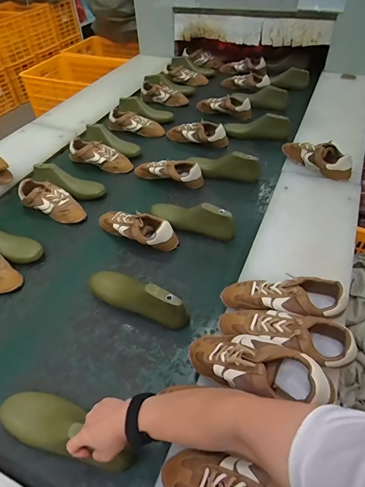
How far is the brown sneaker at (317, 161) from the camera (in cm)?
107.4
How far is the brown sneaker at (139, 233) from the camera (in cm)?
92.9
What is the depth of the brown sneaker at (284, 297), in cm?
69.6
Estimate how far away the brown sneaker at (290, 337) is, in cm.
63.4
